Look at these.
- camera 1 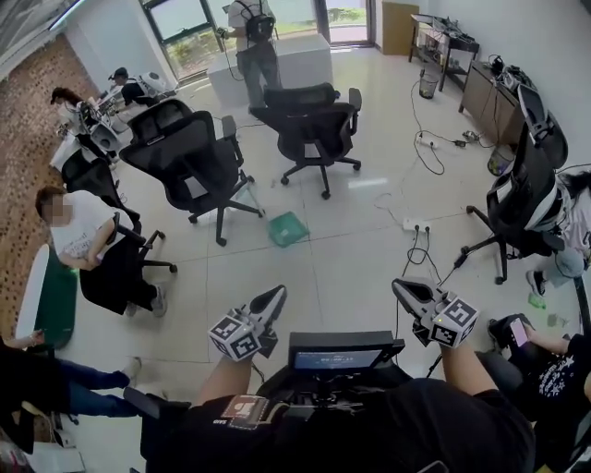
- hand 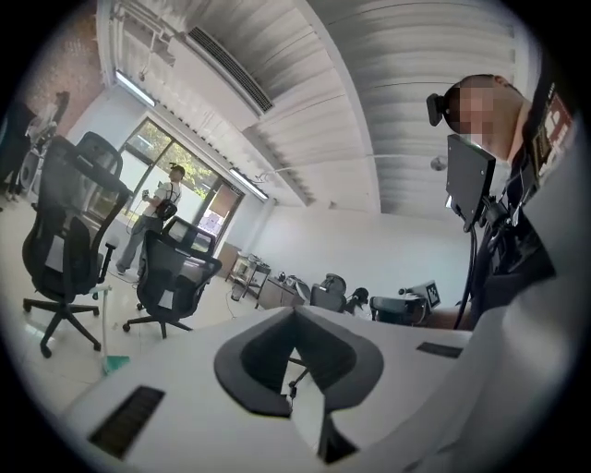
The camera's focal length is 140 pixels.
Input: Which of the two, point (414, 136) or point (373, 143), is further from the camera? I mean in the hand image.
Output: Point (373, 143).
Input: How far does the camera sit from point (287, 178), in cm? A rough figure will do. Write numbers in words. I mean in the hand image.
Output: Three hundred ninety centimetres.
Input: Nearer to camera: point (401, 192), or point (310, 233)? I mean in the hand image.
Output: Point (401, 192).
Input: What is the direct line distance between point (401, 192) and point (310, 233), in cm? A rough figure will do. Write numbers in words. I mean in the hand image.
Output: Two hundred eighty centimetres.
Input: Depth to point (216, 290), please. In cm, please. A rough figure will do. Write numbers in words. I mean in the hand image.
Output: Three hundred thirty-five centimetres.
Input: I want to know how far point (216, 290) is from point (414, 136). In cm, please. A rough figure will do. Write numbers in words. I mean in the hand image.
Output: Five hundred forty-two centimetres.
